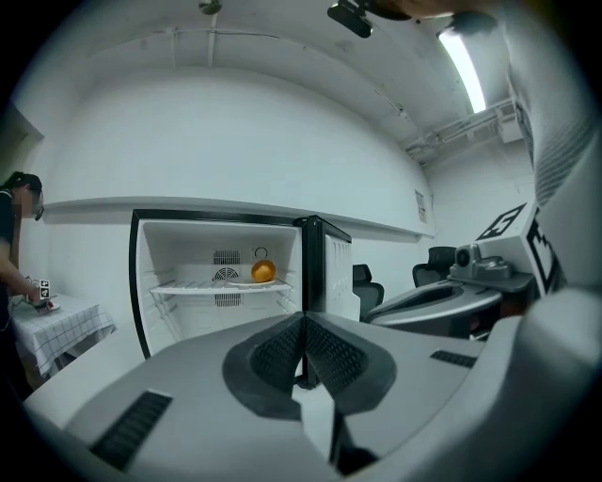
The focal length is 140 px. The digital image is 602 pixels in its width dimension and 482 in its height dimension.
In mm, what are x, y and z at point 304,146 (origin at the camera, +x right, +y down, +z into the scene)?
(29, -877, 1188)

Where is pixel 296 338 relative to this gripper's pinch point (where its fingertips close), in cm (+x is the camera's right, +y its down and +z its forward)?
(-1.1, 1.8, -1.9)

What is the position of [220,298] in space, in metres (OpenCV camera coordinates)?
(-0.280, 0.206, 0.434)

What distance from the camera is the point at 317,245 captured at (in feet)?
1.058

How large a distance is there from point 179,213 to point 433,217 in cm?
394.4

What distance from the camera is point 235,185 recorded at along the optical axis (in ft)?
3.011

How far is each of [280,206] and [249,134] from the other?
0.689 m

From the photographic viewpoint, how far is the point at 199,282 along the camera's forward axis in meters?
0.379

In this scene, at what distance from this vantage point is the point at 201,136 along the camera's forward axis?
2.676ft

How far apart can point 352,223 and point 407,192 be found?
150.3 cm

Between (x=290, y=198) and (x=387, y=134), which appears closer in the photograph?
(x=290, y=198)

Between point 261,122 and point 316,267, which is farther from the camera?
point 261,122

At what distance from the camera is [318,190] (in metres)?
1.197

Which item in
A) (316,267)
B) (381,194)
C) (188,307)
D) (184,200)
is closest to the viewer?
(316,267)

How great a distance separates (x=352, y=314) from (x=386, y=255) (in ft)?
4.609

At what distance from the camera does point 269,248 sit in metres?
0.524

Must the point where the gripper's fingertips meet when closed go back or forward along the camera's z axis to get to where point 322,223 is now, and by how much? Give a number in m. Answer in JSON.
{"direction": "forward", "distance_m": 0.220}

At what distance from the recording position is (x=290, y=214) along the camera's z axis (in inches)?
44.73

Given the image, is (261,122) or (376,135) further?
(376,135)

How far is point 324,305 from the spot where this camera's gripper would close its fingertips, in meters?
0.233

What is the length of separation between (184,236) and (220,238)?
0.132m

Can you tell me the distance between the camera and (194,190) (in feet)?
2.615

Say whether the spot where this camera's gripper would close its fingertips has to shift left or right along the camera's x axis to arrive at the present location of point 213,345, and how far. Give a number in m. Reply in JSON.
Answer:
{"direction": "left", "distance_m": 0.054}

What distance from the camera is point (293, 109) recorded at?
3.931ft

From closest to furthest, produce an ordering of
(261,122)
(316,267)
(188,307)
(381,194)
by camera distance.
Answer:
(316,267)
(188,307)
(261,122)
(381,194)

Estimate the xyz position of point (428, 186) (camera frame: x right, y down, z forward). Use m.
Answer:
(3.073, -1.284, 2.630)

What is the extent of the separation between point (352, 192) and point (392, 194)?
0.860 m
